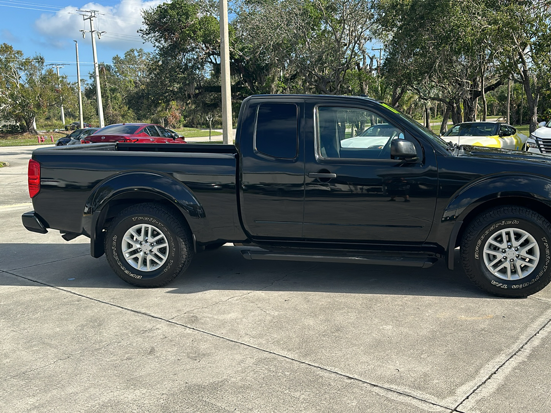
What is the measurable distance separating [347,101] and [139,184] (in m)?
2.18

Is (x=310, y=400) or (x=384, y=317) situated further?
(x=384, y=317)

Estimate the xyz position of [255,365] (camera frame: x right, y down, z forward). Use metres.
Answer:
(-0.13, 1.10, 3.91)

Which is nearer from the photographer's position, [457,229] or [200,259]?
[457,229]

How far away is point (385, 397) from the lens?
339cm

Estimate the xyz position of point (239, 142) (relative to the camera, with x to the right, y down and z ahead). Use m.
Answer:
(-0.35, -0.63, 5.57)

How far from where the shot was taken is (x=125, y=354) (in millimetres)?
4183

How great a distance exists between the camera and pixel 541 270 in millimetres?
4956

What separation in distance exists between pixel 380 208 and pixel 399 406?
229 cm

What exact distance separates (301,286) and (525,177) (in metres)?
2.37

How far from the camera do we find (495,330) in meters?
4.36

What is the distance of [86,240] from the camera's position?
826 cm

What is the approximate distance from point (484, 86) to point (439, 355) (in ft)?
117

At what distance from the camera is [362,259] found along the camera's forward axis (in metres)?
5.23

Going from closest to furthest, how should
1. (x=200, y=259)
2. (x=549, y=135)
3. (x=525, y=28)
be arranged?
(x=200, y=259)
(x=549, y=135)
(x=525, y=28)

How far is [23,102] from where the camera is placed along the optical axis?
167 feet

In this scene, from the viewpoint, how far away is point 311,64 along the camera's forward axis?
3088 cm

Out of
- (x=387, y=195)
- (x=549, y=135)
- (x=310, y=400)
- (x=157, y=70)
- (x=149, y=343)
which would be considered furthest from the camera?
(x=157, y=70)

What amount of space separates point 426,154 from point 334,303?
162 cm

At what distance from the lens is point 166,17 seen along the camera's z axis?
1377 inches

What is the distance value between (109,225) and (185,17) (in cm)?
3120

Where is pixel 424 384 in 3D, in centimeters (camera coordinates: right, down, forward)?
(95, 113, 354)
